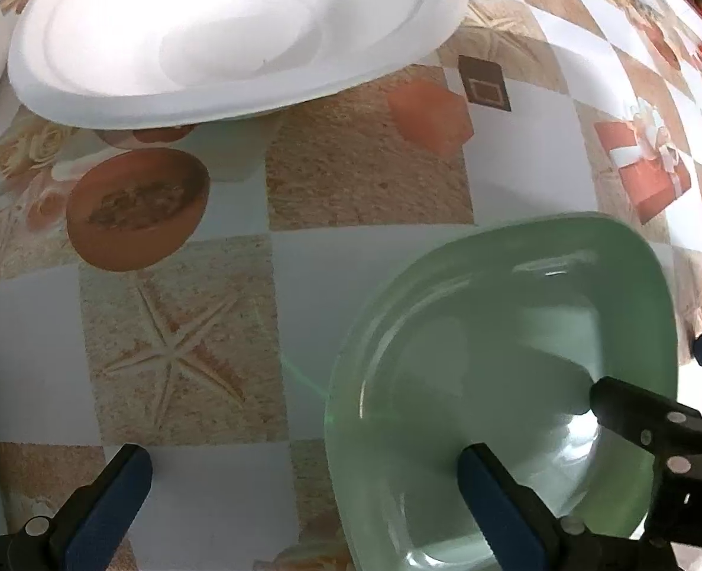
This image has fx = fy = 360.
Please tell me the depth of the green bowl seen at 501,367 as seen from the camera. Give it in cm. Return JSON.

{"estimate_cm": 11.6}

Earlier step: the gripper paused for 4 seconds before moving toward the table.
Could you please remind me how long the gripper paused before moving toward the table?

The gripper paused for 4 seconds.

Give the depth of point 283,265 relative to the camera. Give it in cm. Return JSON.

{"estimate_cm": 10.6}

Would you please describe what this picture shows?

Black gripper fingers are seen over a checkered, beach-themed tablecloth that holds a shiny green dish and part of a white one.

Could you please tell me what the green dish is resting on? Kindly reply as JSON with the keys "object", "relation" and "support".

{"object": "green dish", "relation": "on", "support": "patterned tablecloth"}

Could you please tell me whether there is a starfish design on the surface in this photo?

Yes, there is.

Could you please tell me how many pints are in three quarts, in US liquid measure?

Six pints.

